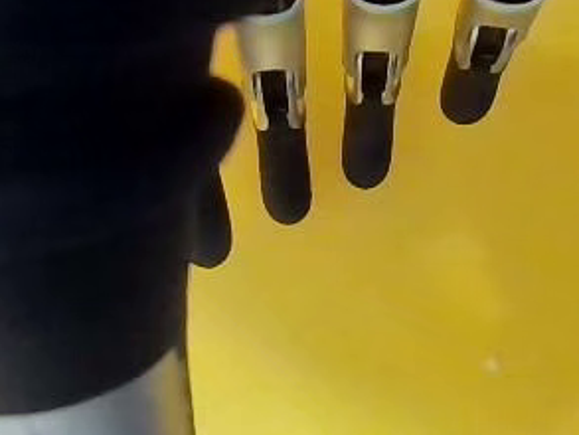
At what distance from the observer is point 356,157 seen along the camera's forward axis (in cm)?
16.5

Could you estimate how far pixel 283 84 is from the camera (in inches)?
5.23

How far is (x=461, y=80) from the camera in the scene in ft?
0.47

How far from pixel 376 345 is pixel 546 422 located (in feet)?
0.24

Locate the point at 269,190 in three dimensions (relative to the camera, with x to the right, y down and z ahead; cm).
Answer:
(-0.5, -0.7, 16.2)

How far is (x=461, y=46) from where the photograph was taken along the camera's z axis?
0.439 feet

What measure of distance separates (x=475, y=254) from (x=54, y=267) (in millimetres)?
167

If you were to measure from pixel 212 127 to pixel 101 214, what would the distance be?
14mm

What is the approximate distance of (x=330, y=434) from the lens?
0.20 meters

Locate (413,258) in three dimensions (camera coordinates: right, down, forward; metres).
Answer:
(0.041, 0.014, 0.197)

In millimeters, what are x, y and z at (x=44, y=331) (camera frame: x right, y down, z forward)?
(-23, 11, 57)

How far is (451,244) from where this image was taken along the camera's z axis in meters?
0.20

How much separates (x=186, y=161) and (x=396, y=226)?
0.462 ft

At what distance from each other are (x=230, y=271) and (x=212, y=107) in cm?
13.0

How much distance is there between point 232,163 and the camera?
179mm

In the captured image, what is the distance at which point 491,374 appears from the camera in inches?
8.20

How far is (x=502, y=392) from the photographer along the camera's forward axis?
0.21 meters
